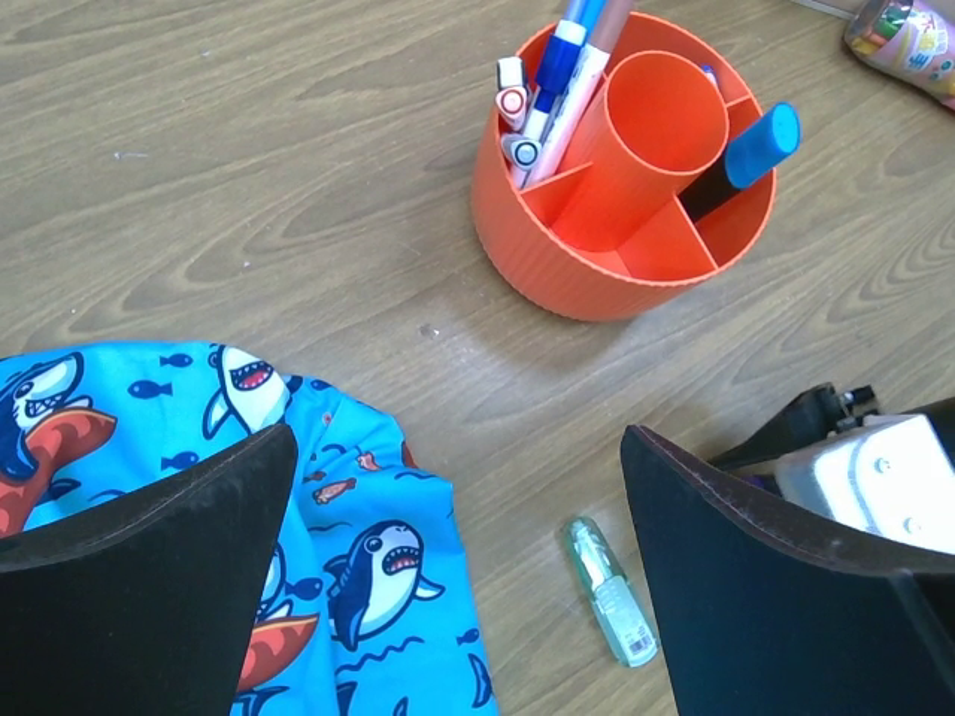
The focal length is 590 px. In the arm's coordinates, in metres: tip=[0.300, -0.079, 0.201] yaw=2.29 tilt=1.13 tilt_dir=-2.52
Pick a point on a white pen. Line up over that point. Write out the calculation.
White pen: at (605, 36)
Going straight down, the gripper lands at: (410, 472)
Gap right in the picture ≈ 0.077 m
Gap up in the picture ≈ 0.192 m
Picture right, in the arm's axes = (cos(yaw), sin(yaw)) = (cos(2.29), sin(2.29)) = (-0.659, 0.752)
Picture up, in the arm's axes = (-sin(yaw), cos(yaw)) = (-0.752, -0.659)
Move = gap right * picture right + gap up * picture up = 0.077 * (-0.659, 0.752) + 0.192 * (-0.752, -0.659) = (-0.195, -0.069) m
New position = tip + move = (0.300, -0.079) + (-0.195, -0.069) = (0.105, -0.148) m
Distance to move = sqrt((-0.195)^2 + (-0.069)^2) = 0.207 m
Already lined up (within 0.02 m)? 0.207 >= 0.02, so no
